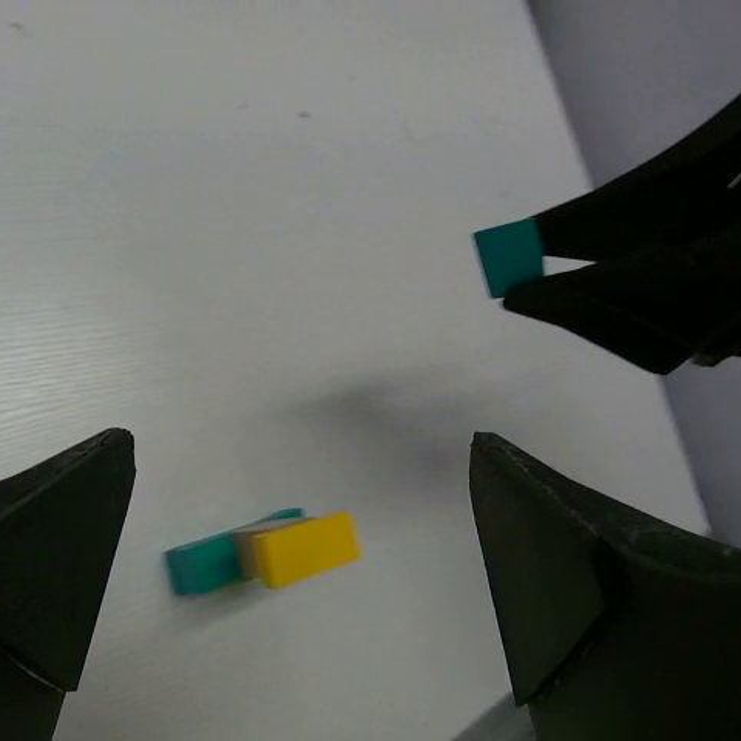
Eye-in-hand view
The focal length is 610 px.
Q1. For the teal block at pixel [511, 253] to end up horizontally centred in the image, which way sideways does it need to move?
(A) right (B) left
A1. B

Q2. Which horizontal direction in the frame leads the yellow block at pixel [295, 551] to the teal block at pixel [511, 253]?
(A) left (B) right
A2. B

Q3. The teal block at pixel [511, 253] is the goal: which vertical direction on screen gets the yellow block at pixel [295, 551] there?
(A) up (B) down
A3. A

